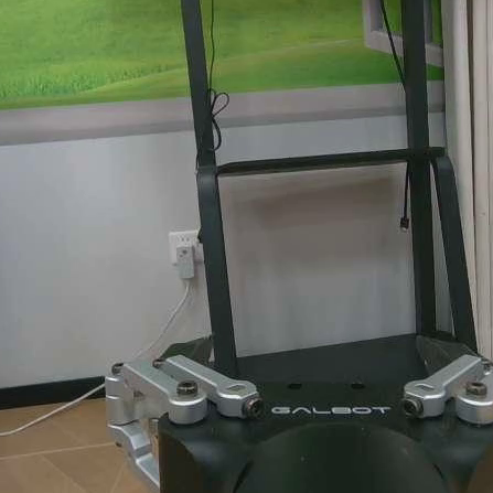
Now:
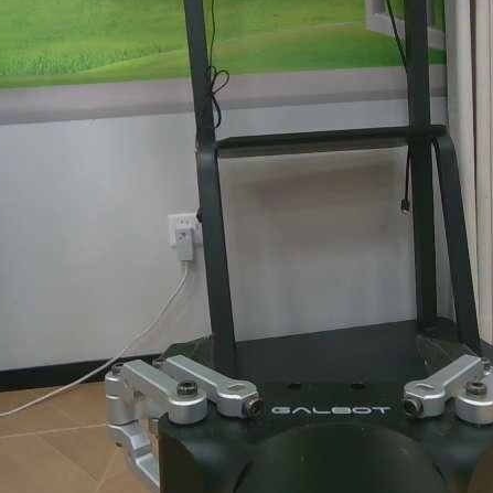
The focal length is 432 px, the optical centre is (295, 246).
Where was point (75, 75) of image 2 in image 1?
[75, 95]
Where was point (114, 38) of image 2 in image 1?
[114, 58]
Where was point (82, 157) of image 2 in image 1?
[83, 176]
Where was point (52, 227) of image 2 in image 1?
[54, 246]
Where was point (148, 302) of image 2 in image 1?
[150, 319]
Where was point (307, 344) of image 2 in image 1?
[308, 360]
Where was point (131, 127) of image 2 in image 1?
[132, 146]
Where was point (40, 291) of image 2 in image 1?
[42, 309]
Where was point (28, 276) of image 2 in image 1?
[30, 294]
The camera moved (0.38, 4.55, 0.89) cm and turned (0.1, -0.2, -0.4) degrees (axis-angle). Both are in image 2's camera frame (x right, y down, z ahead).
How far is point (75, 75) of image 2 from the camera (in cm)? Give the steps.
Match in image 1: (75, 95)
Lens distortion: small
Without the rotation = (75, 95) rotated by (-0.1, 0.2, 0.4) degrees = (78, 95)
Shift in y = 95 - 75 = 20 px
Pixels from centre = 95 - 246 = -151 px
Depth = (focal length * move down - pixels from centre * move ahead) / shift = (432 * 4.55 - (-151) * 0.89) / 20 = (1965.6 - (-134.39)) / 20 = 2099.99 / 20 = 105.0 cm
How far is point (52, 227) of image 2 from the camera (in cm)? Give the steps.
Match in image 1: (54, 246)
Lens distortion: small
Without the rotation = (54, 246) rotated by (-0.1, 0.2, 0.4) degrees = (56, 245)
Shift in y = 245 - 227 = 18 px
Pixels from centre = 245 - 246 = -1 px
Depth = (focal length * move down - pixels from centre * move ahead) / shift = (432 * 4.55 - (-1) * 0.89) / 18 = (1965.6 - (-0.89)) / 18 = 1966.49 / 18 = 109.2 cm
